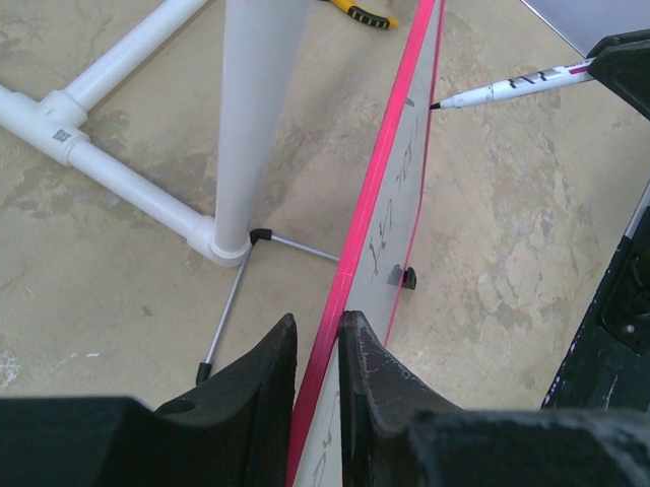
Prompt: Tell me the distance from the viewpoint to the spot at pixel (389, 210). In cm, please. No need to be exact. Leave out the unit.
Response: 20

Prompt: Checking: how far is the spot at pixel (93, 319) from my camera right now? In cm, please. No need to be exact. Leave out the unit.
Response: 38

Prompt: how far away is the spot at pixel (42, 257) from the camera in this shot
In cm, please. No need to be exact. Leave out the unit.
Response: 38

Prompt: Quick check: how far is the spot at pixel (389, 210) from the spot at pixel (93, 319)? In cm, please. No need to be exact. Leave out the unit.
Response: 30

Prompt: distance the spot at pixel (245, 96) and the spot at pixel (500, 168)
In cm, please. No need to be exact. Leave out the unit.
Response: 43

